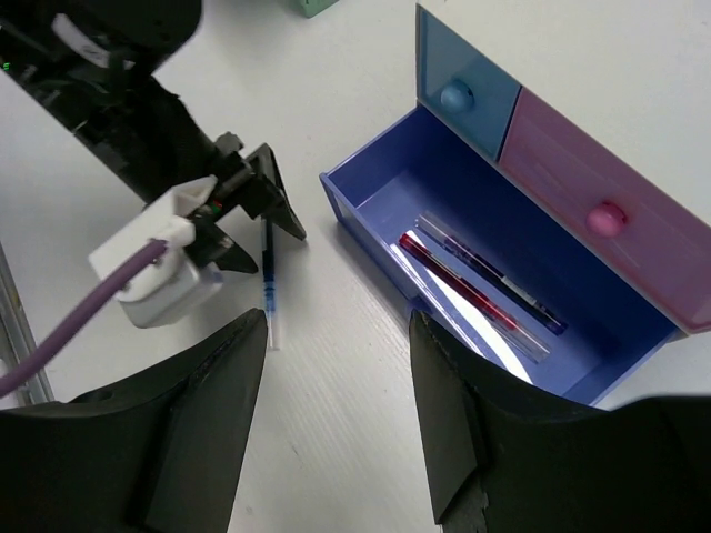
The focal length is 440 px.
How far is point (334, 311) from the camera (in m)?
0.35
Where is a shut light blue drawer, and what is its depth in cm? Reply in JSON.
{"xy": [466, 100], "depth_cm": 26.1}
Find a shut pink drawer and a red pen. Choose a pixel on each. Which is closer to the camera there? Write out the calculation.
Shut pink drawer: at (590, 211), depth ≈ 23.9 cm
Red pen: at (460, 282), depth ≈ 34.6 cm
Comparison: 23.9 < 34.6
Closer to the camera: shut pink drawer
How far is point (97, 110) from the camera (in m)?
0.22
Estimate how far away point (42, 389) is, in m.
0.36
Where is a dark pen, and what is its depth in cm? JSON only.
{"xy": [496, 277], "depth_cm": 34.3}
